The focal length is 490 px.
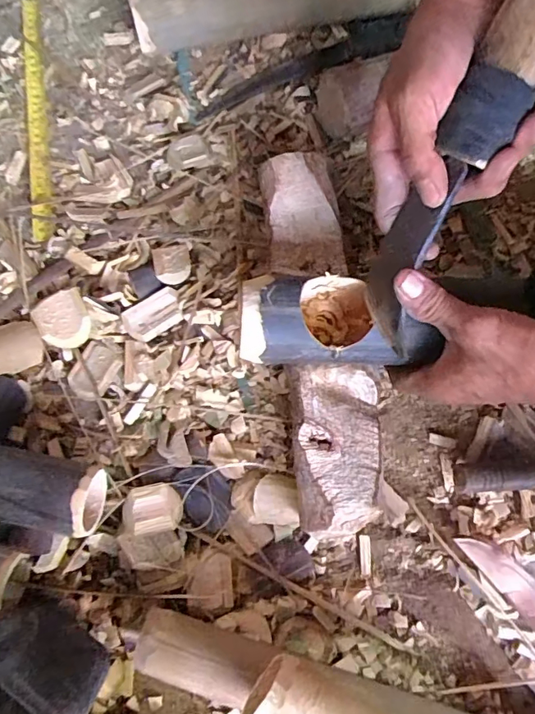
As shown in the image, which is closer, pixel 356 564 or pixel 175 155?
pixel 356 564

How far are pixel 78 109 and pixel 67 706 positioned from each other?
537 millimetres

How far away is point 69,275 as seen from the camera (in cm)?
47.5

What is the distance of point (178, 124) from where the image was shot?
517 mm

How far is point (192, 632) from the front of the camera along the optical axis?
14.96 inches

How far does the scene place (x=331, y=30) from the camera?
0.537m

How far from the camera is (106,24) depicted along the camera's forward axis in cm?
54.7

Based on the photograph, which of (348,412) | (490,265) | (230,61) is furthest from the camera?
(230,61)

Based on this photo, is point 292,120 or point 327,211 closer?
point 327,211

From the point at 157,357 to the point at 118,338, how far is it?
46mm

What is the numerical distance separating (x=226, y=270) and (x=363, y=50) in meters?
0.286

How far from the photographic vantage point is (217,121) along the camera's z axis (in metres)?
0.521

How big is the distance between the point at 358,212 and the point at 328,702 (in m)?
0.418

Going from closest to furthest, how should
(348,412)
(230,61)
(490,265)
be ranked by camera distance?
(348,412), (490,265), (230,61)

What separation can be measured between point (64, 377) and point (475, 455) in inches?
15.42

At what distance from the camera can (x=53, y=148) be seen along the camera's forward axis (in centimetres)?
51.5

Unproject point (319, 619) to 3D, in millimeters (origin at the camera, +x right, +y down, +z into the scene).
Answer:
(44, 223, 416)

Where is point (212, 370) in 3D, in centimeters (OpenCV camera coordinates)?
(-5.2, 1.3, 45.9)

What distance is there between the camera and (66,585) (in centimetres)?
42.2

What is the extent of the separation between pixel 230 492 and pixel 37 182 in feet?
1.216

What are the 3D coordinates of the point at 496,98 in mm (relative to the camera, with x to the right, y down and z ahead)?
(132, -150, 283)

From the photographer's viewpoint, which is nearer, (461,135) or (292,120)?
(461,135)

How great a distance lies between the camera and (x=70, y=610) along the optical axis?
1.363ft
